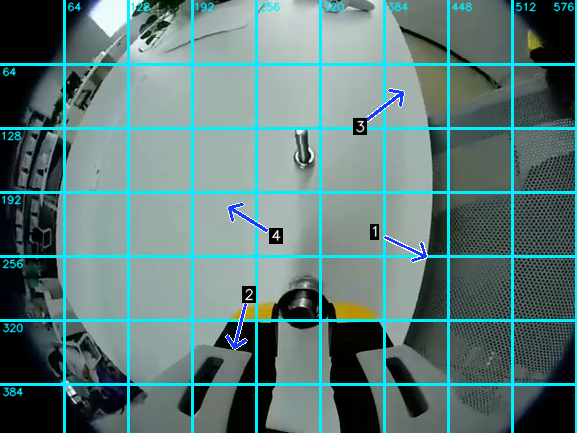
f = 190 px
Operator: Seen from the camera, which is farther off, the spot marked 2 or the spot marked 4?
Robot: the spot marked 4
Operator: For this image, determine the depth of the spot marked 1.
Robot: roughly 17.2 centimetres
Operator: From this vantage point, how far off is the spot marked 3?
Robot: roughly 18.9 centimetres
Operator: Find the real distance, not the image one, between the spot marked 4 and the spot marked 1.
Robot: roughly 21.9 centimetres
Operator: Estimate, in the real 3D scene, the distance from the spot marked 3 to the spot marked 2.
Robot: roughly 30.7 centimetres
